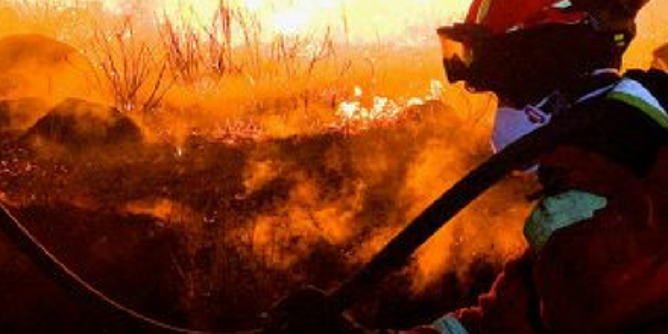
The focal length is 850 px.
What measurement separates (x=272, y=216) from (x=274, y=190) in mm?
594

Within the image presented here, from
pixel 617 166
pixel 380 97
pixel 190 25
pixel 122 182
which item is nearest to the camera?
pixel 617 166

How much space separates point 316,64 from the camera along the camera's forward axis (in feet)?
41.0

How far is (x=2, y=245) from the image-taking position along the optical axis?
18.1ft

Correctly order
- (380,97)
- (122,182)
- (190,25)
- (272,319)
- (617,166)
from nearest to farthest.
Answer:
(617,166), (272,319), (122,182), (380,97), (190,25)

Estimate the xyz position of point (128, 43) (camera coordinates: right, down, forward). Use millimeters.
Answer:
(-3284, -1982, 13285)

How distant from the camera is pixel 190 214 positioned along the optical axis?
20.1 ft

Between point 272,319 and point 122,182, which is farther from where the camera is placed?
point 122,182

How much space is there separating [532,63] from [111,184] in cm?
525

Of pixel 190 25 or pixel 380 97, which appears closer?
pixel 380 97

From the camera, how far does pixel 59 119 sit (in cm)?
800

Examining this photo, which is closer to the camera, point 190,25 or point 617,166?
point 617,166

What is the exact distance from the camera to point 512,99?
2.50 metres

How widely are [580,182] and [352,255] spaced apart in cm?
367

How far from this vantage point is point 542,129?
2.21m

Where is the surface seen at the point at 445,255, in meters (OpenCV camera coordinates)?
(0.69, 0.56, 5.56)

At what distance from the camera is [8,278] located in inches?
208

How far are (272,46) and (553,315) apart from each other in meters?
9.90

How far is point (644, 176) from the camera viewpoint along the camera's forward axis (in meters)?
2.07

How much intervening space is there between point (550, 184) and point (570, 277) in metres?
0.24

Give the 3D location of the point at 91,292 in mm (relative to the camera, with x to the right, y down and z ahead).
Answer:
(-968, 505, 3323)

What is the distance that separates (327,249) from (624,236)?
379 cm

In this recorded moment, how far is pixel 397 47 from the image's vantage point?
14.4 m
